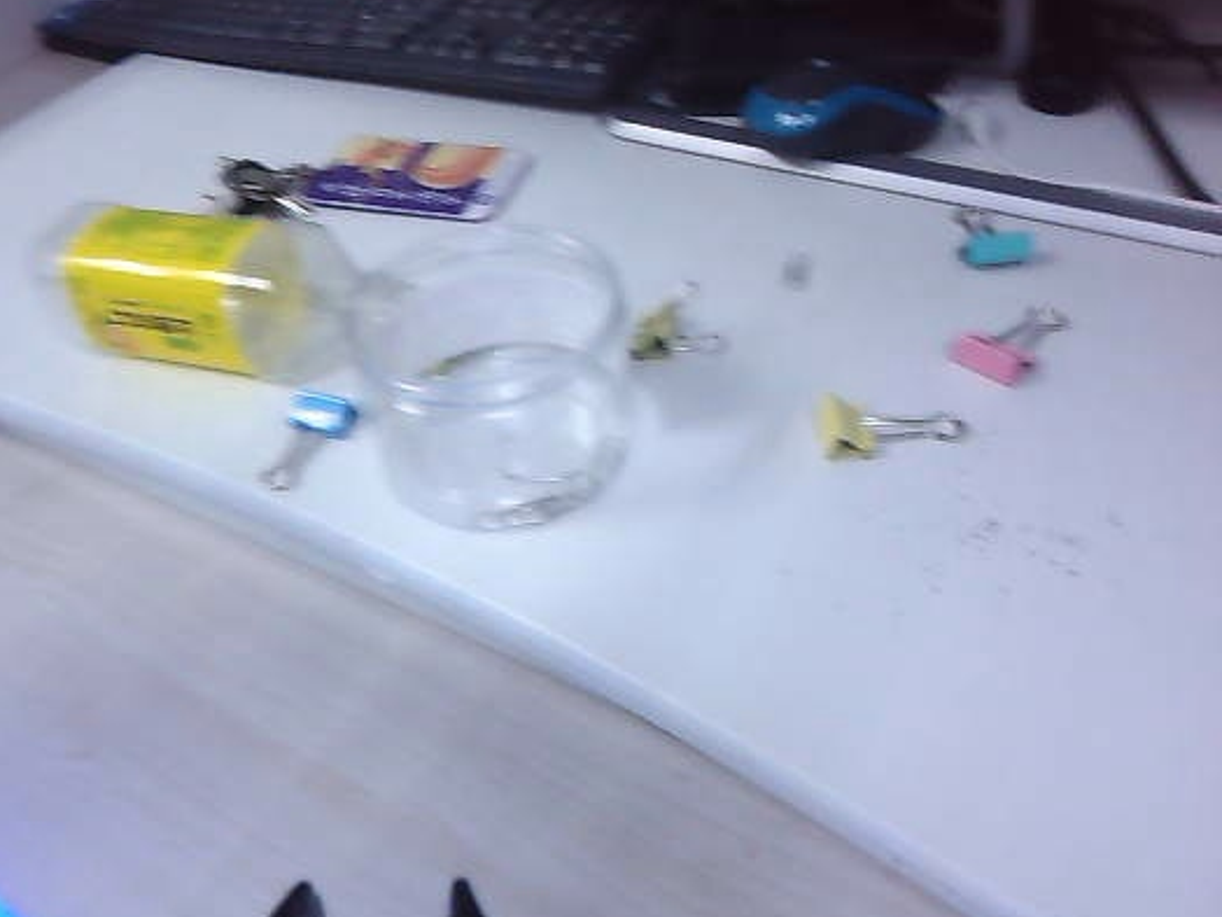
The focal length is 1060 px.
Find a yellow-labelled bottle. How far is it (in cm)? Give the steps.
Location: (176, 285)
Edges: (62, 277), (349, 308)
Size in the image = sqrt((349 - 62)**2 + (308 - 277)**2) = 289 px
Real size ~ 12.5 cm
Distance = focal length * real size / size in the image = 1060 * 12.5 / 289 = 45.8 cm
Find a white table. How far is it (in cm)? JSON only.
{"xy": [1036, 698], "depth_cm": 30.5}
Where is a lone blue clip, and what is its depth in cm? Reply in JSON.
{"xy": [318, 416], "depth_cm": 43.2}
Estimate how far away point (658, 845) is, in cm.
34.9
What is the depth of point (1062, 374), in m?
0.397
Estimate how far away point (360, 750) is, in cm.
39.0
